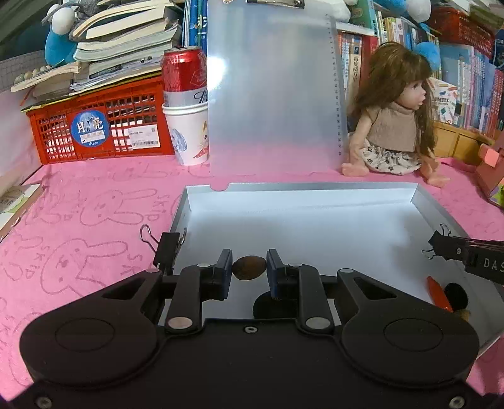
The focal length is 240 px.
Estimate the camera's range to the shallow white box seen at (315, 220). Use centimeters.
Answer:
24.4 centimeters
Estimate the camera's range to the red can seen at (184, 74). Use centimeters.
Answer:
27.5 centimeters
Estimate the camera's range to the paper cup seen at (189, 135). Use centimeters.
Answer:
33.4 centimeters
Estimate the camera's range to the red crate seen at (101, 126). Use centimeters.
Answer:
37.4 centimeters
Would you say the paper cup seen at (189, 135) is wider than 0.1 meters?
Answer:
No
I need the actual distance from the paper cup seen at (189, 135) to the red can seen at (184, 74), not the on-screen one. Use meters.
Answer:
0.093 meters
